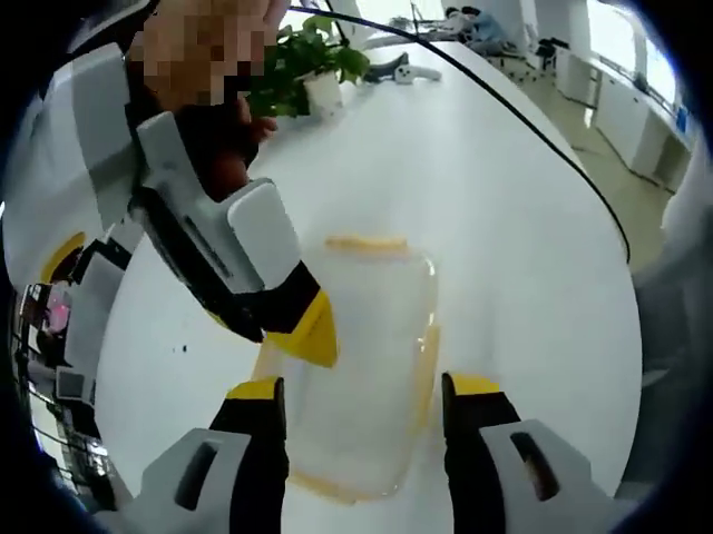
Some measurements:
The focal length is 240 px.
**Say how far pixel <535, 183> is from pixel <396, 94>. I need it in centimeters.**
Roughly 42.3 cm in a straight line.

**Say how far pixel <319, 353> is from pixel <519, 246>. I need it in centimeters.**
Roughly 22.4 cm in a straight line.

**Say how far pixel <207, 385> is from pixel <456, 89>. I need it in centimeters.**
Roughly 75.7 cm in a straight line.

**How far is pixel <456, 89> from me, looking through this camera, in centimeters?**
Approximately 42.6 cm.

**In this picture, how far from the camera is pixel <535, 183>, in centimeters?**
24.0 cm.

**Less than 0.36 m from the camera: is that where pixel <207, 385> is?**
yes

